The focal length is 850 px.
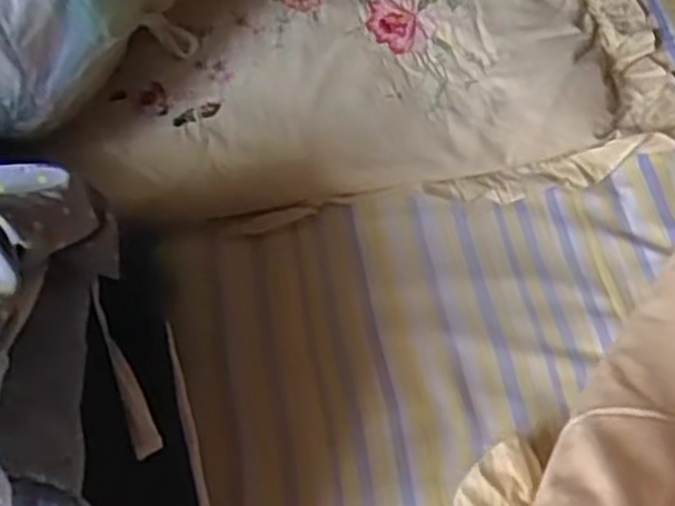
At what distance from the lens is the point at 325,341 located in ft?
2.265

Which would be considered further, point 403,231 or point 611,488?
point 403,231

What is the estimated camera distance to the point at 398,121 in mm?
785

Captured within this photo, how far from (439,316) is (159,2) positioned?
39.0 centimetres

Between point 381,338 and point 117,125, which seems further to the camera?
point 117,125

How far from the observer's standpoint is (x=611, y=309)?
69.1 cm

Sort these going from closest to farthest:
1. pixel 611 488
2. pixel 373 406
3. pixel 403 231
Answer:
1. pixel 611 488
2. pixel 373 406
3. pixel 403 231

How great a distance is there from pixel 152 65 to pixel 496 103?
1.080ft

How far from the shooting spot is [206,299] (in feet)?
2.321

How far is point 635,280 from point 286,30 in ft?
1.325

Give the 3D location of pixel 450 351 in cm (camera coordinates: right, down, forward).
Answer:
(9.1, 7.8, 68.4)

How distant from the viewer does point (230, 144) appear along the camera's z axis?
0.779 m

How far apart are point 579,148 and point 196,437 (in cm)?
41.0

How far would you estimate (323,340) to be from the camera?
0.691 meters

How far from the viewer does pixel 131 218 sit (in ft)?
2.447

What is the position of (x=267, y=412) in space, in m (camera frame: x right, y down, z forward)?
(-0.051, 0.117, 0.657)

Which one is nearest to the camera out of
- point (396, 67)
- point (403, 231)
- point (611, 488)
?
point (611, 488)

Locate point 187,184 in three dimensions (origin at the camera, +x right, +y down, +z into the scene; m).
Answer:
(-0.133, -0.063, 0.768)

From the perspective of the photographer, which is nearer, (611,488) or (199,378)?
(611,488)

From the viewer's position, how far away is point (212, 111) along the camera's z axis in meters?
0.793

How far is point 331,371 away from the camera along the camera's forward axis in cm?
67.6

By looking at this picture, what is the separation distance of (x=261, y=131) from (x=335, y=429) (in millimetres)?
283

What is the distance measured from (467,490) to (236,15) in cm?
50.0
